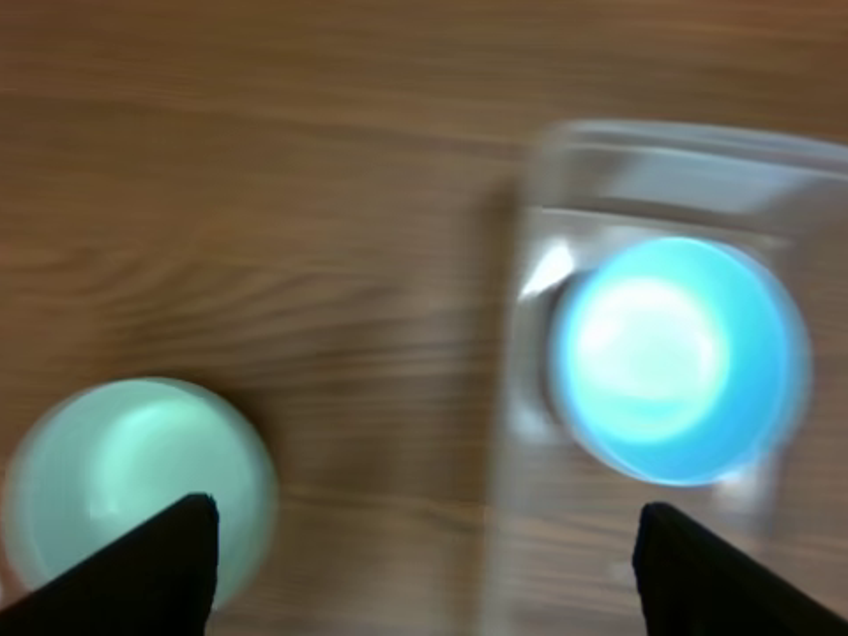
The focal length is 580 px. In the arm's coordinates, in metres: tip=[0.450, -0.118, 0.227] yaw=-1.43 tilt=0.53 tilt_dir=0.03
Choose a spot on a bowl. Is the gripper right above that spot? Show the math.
Bowl: at (143, 440)
Spot straight below the gripper: (403, 408)
Gap right in the picture: about -0.144 m
Gap up in the picture: about -0.019 m
Picture right, in the arm's axes = (cos(yaw), sin(yaw)) = (cos(-1.43), sin(-1.43)) = (0.140, -0.990)
Picture up, in the arm's axes = (-sin(yaw), cos(yaw)) = (0.990, 0.140)
Move = gap right * picture right + gap up * picture up = -0.144 * (0.140, -0.990) + (-0.019) * (0.990, 0.140) = (-0.039, 0.140) m
Target = tip + move = (0.450, -0.118) + (-0.039, 0.140) = (0.411, 0.022) m
Distance to move = sqrt((-0.039)^2 + 0.140^2) = 0.145 m
Lined up (within 0.02 m)? 0.145 >= 0.02, so no
